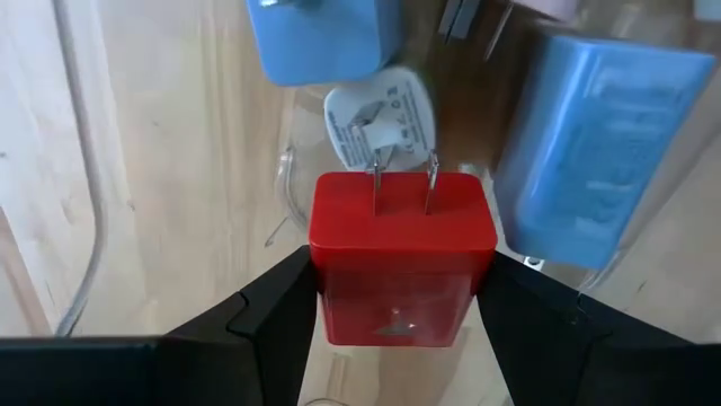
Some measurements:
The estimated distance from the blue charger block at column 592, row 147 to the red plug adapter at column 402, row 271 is 6 cm.
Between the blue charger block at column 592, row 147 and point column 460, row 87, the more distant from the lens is point column 460, row 87.
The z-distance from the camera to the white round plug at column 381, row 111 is 10 cm.
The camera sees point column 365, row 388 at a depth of 22 cm.
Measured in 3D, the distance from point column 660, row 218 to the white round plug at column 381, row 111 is 13 cm.
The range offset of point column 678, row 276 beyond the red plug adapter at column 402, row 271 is 6 cm.
